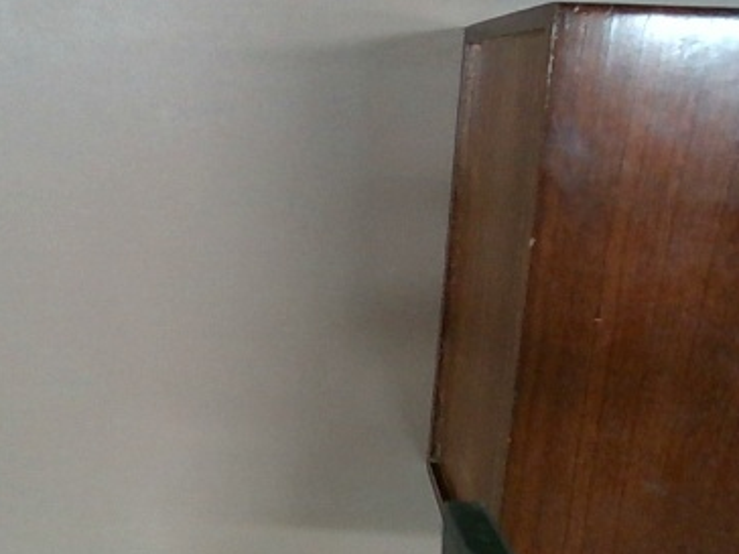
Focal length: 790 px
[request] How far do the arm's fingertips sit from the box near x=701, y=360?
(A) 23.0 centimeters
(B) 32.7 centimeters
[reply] (B) 32.7 centimeters
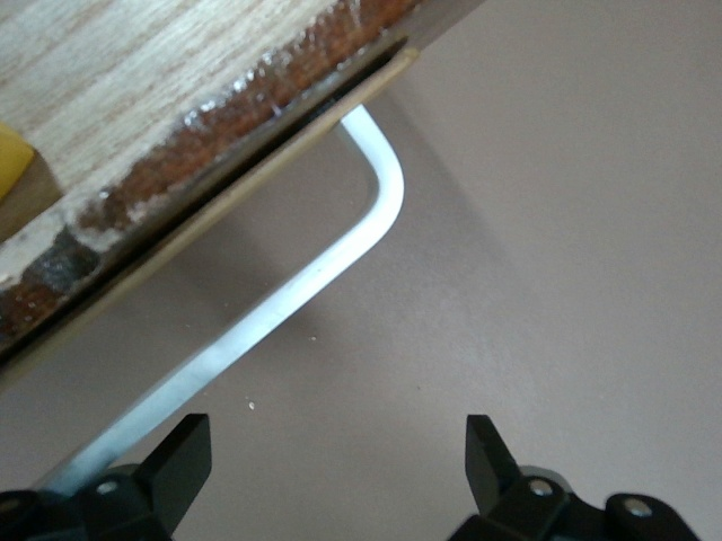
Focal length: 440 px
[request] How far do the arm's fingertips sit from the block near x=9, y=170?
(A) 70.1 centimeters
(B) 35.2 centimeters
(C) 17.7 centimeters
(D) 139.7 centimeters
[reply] (C) 17.7 centimeters
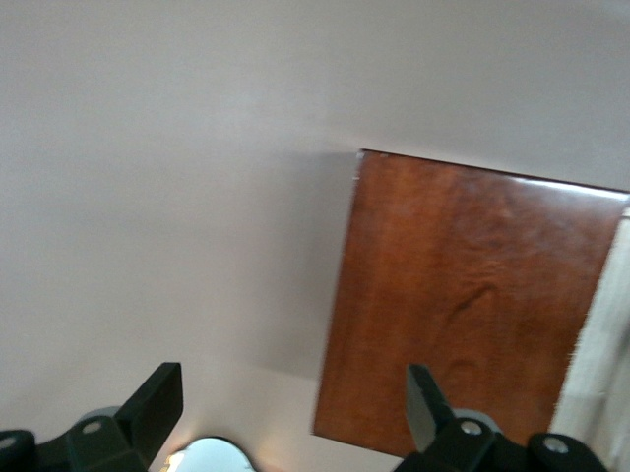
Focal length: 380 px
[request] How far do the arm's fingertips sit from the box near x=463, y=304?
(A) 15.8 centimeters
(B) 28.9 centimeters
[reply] (B) 28.9 centimeters
